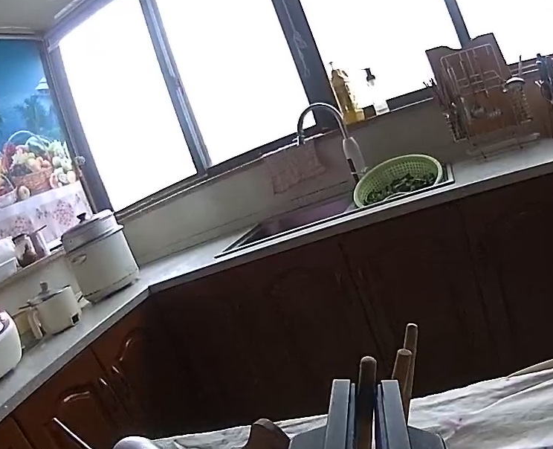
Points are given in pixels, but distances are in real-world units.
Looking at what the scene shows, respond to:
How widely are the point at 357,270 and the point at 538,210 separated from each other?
54.2cm

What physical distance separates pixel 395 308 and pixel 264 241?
465 millimetres

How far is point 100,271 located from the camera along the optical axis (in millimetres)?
1675

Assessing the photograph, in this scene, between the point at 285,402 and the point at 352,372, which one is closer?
the point at 352,372

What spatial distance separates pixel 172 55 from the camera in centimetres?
216.1

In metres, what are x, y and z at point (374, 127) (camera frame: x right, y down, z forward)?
(0.368, -0.377, 1.711)

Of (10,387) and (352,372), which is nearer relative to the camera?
(10,387)

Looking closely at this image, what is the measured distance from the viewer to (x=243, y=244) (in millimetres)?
1581

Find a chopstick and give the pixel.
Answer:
[366,382]

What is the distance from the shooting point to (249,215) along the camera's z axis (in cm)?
200.0

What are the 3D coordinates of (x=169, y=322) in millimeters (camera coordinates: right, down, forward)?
(-390, 337, 1581)

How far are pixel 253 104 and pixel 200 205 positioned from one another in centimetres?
52.3

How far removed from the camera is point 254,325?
1472 millimetres

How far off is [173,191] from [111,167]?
466mm

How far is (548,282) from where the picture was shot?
1119mm

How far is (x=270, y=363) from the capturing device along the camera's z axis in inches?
59.02

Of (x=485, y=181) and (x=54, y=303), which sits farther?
(x=54, y=303)

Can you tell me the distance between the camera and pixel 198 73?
214.7cm
